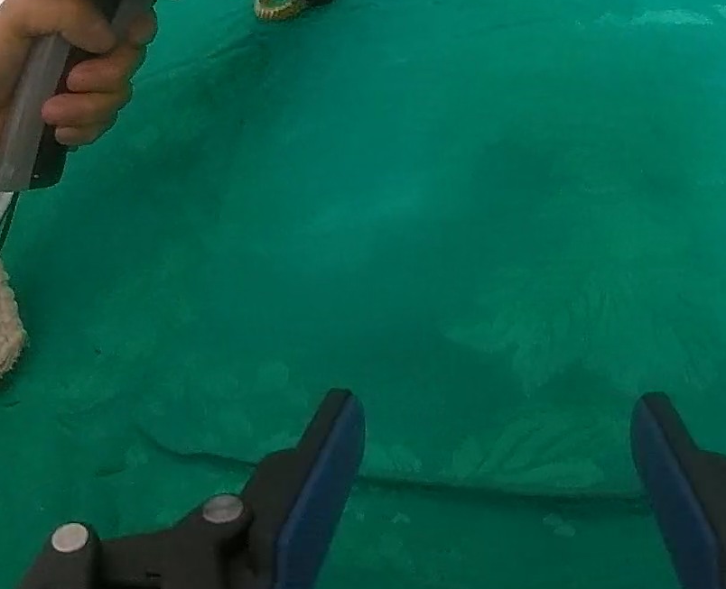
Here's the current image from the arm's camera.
[INFO] distance from point (x=646, y=219) to point (x=444, y=307) (m): 0.069
[INFO] depth at point (x=224, y=423) (m): 0.187
[INFO] more distant: point (x=257, y=148) or point (x=598, y=199): point (x=257, y=148)
[INFO] lens-to-point (x=646, y=219) distance (m): 0.152
